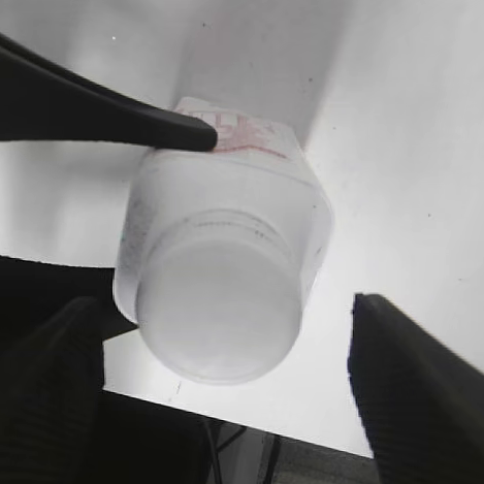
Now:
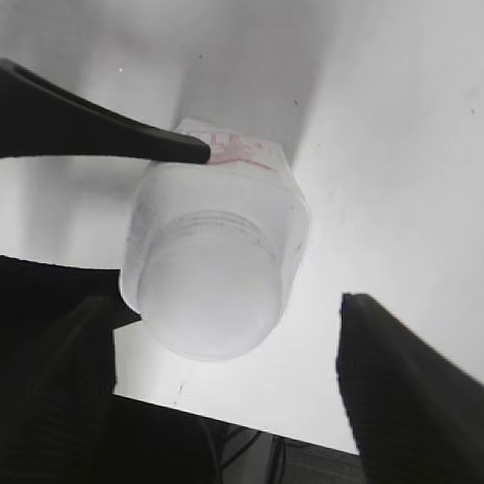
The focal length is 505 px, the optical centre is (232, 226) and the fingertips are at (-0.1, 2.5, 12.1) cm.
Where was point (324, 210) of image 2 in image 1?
[337, 200]
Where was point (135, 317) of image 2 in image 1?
[131, 326]
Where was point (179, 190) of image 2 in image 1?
[183, 184]
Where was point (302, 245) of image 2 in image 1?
[323, 248]
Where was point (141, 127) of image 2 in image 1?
[137, 106]
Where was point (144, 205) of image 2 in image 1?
[143, 202]
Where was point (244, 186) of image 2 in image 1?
[257, 182]
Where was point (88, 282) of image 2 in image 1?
[76, 281]
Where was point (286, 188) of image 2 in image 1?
[306, 182]
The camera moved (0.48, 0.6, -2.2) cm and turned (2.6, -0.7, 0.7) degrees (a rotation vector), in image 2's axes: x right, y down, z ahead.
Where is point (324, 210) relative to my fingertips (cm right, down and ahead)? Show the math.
Same point in image 1: (337, 200)
Lens distortion: small
Without the rotation = (337, 200) rotated by (-2.6, 0.7, -0.7) degrees = (343, 222)
Disparity in x = 343 - 324 = 19 px
Pixels from centre = 343 - 232 = 111 px
Depth = (focal length * move right - pixels from centre * move ahead) / disparity = (505 * 0.48 - 111 * (-2.2)) / 19 = (242.4 - (-244.2)) / 19 = 486.6 / 19 = 25.6 cm
Right of the camera = (x - centre x) * depth / focal length = (324 - 232) * 25.6 / 505 = 4.7 cm
Down from the camera = (y - centre y) * depth / focal length = (210 - 226) * 25.6 / 505 = -0.8 cm
From the fingertips = (right, down, depth) - fingertips = (4.7, -0.8, 25.6) - (-0.1, 2.5, 12.1) = (4.8, -3.3, 13.5) cm
Would the fingertips close on that exact spot? no
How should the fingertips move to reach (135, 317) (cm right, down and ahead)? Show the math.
Same point in image 1: (131, 326)
Lens distortion: small
Without the rotation = (131, 326) rotated by (-2.6, 0.7, -0.7) degrees = (138, 351)
Disparity in y = 351 - 317 = 34 px
Pixels from centre = 351 - 226 = 125 px
Depth = (focal length * move down - pixels from centre * move ahead) / disparity = (505 * 0.6 - 125 * (-2.2)) / 34 = (303 - (-275)) / 34 = 578 / 34 = 17.0 cm
Right of the camera = (x - centre x) * depth / focal length = (135 - 232) * 17.0 / 505 = -3.3 cm
Down from the camera = (y - centre y) * depth / focal length = (317 - 226) * 17.0 / 505 = 3.1 cm
From the fingertips = (right, down, depth) - fingertips = (-3.3, 3.1, 17.0) - (-0.1, 2.5, 12.1) = (-3.2, 0.6, 4.9) cm
Would the fingertips close on that exact spot? no
